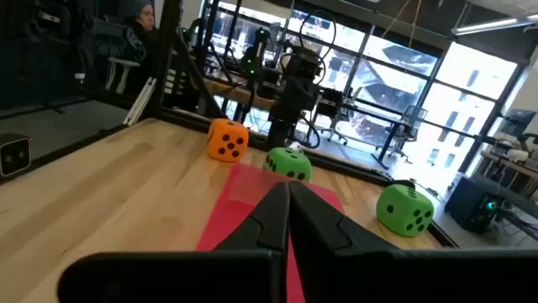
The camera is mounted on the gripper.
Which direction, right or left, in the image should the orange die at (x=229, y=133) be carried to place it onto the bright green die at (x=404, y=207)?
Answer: Right.
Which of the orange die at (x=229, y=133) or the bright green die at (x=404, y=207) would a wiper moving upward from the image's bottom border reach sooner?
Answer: The bright green die.
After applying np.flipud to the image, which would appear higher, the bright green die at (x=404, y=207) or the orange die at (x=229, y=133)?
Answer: The bright green die.
